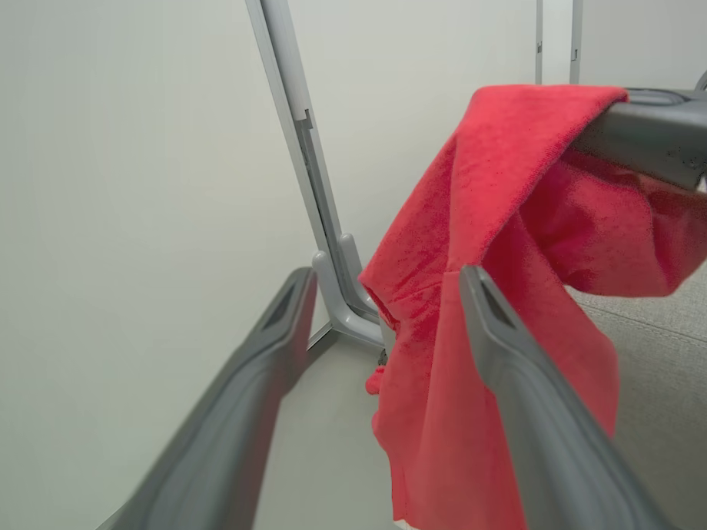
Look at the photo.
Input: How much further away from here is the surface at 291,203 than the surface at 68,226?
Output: ~22.0 centimetres
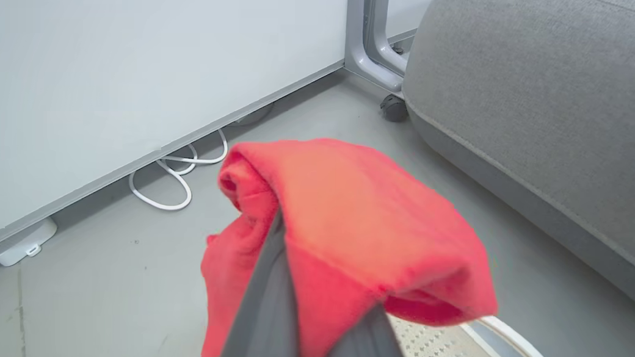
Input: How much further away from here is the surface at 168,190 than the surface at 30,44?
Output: ~23.6 centimetres
